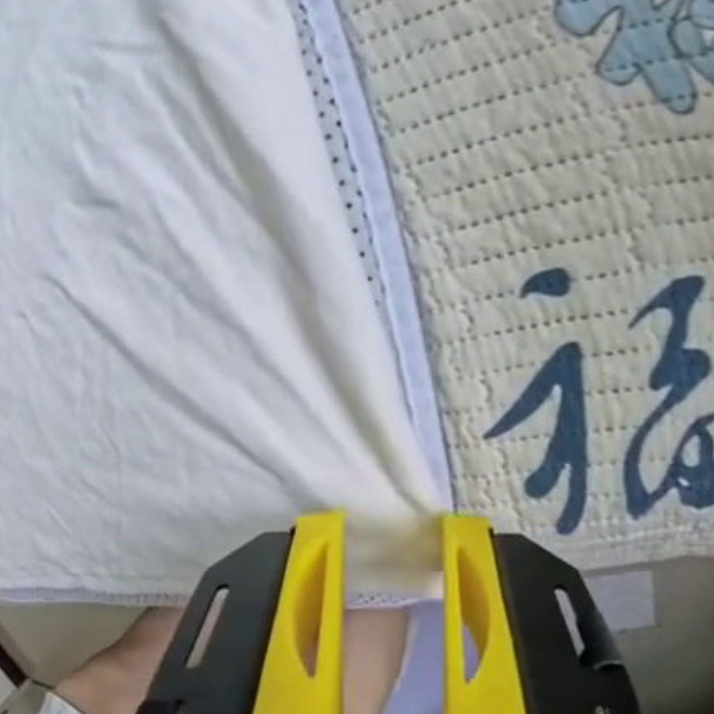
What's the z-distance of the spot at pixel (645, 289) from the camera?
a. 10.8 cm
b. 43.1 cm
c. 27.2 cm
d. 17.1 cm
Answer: d. 17.1 cm
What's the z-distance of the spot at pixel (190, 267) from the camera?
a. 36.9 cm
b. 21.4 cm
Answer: b. 21.4 cm
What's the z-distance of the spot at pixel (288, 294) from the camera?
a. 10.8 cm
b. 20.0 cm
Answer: b. 20.0 cm
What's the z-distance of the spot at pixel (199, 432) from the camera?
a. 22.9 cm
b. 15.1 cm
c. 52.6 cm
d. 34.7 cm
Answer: a. 22.9 cm
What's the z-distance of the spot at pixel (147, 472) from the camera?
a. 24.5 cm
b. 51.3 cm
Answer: a. 24.5 cm
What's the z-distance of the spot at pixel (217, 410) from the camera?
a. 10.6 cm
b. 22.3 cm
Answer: b. 22.3 cm
